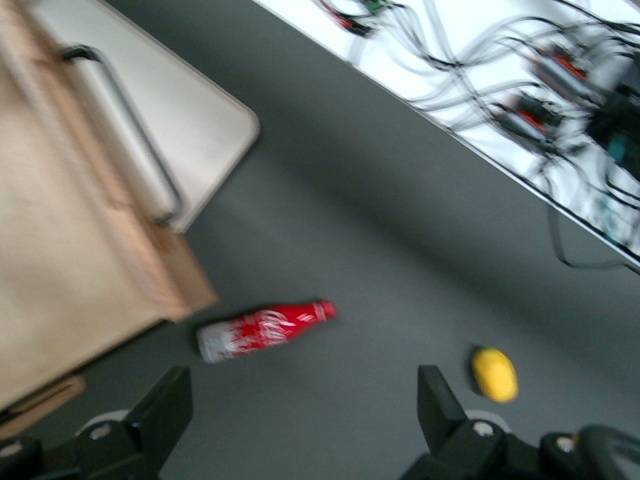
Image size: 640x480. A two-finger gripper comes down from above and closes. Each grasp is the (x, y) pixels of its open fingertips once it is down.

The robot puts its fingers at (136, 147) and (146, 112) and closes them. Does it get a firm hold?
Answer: Yes

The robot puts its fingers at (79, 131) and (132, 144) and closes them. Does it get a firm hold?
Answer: No

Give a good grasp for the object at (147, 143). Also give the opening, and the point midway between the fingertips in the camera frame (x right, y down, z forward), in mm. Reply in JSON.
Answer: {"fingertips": [[133, 141], [153, 130]], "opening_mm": 31, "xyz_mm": [-253, -147, 538]}

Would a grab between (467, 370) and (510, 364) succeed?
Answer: Yes

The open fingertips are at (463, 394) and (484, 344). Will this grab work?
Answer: No

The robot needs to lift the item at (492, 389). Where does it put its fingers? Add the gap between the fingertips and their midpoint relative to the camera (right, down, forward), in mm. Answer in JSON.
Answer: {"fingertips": [[481, 398], [501, 347]], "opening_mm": 88, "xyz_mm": [271, 215, 622]}

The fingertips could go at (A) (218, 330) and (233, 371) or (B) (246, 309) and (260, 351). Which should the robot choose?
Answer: B

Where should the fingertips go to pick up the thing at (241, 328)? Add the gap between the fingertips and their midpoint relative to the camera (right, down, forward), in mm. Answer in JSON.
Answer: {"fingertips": [[263, 302], [276, 347]], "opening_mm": 71, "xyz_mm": [-83, 128, 583]}

